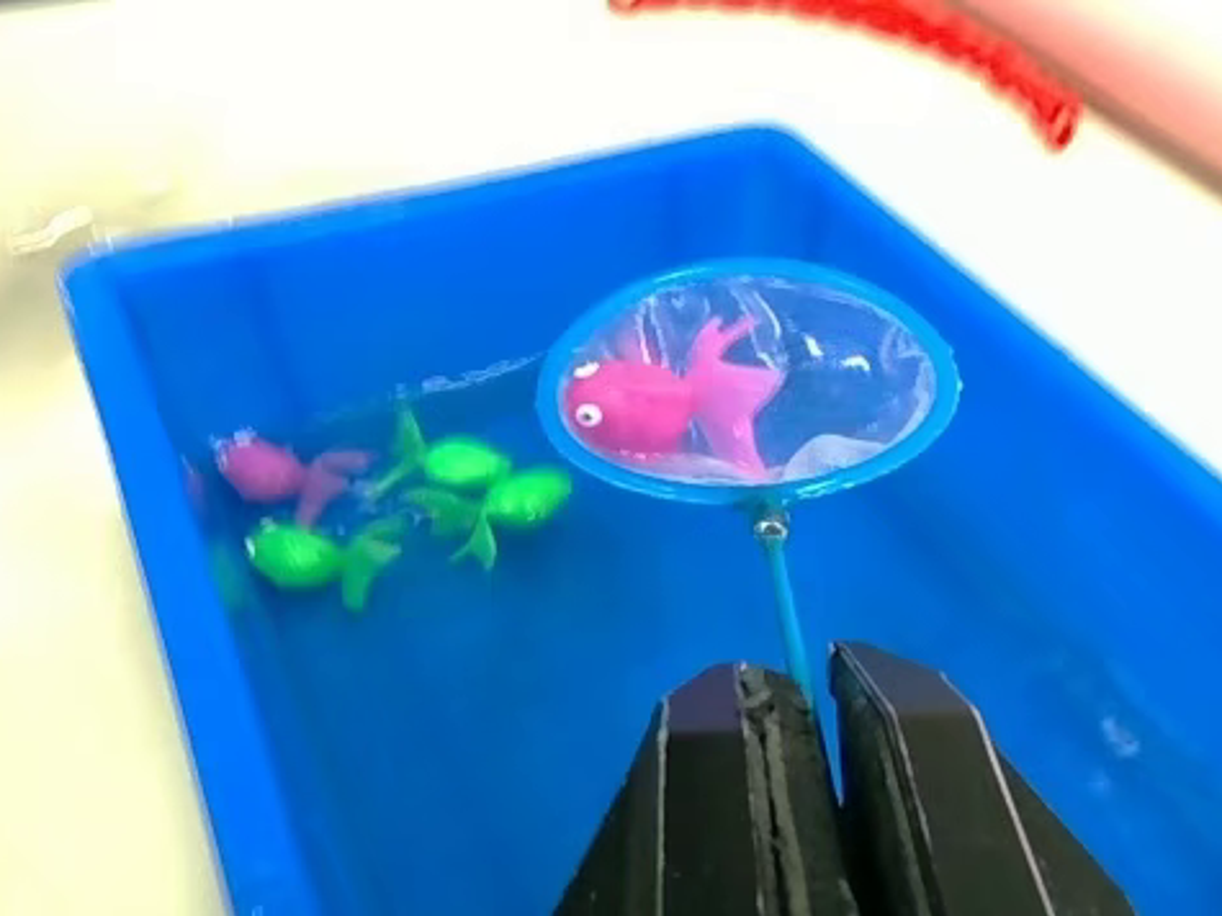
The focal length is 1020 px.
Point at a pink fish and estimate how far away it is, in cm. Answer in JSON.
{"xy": [261, 469], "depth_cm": 25.6}
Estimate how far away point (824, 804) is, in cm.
7.2
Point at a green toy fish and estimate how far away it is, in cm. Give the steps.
Location: (289, 554)
Opposite edges: (253, 566), (384, 566)
Apparent size = 384 - 253 = 131 px
True size ≈ 3.1 cm
Distance from the camera = focal length × true size / apparent size = 1020 × 3.1 / 131 = 24.1 cm
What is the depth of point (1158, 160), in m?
0.514
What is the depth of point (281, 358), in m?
0.254
